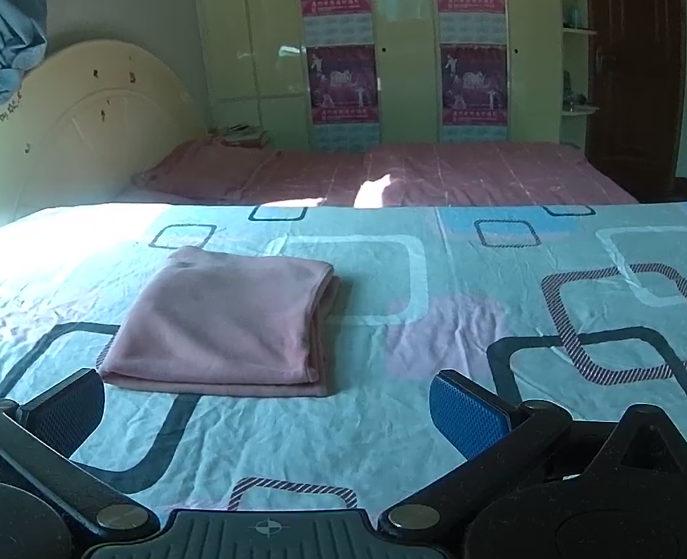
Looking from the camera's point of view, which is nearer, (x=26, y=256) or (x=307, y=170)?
(x=26, y=256)

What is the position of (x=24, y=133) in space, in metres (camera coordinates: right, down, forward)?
(-0.941, -0.436, 1.220)

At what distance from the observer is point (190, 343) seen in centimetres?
52.7

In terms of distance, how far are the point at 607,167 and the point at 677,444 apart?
378.3 centimetres

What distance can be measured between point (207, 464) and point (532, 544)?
0.41 meters

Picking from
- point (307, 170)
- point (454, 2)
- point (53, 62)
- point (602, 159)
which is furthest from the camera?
point (602, 159)

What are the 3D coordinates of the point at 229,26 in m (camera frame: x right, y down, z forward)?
(-0.632, -1.481, 2.589)

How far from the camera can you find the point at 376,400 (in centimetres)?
49.3

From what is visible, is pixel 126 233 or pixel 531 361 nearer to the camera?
pixel 531 361

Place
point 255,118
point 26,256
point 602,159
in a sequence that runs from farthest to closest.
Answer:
point 602,159 → point 255,118 → point 26,256

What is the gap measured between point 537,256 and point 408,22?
224.9cm

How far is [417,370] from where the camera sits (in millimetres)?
535

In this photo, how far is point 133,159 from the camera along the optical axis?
1905 millimetres

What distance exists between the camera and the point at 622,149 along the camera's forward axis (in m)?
3.16

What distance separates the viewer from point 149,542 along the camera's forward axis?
0.168 ft

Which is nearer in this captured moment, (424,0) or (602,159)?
(424,0)

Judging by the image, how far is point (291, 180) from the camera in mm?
2053

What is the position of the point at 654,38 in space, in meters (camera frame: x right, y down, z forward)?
(2.320, -1.647, 2.756)

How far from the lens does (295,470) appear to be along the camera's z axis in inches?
16.19

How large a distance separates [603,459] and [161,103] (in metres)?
2.40

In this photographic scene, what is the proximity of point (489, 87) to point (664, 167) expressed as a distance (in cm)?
174.7

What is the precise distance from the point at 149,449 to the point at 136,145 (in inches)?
70.85

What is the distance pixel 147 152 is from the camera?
2.02 metres
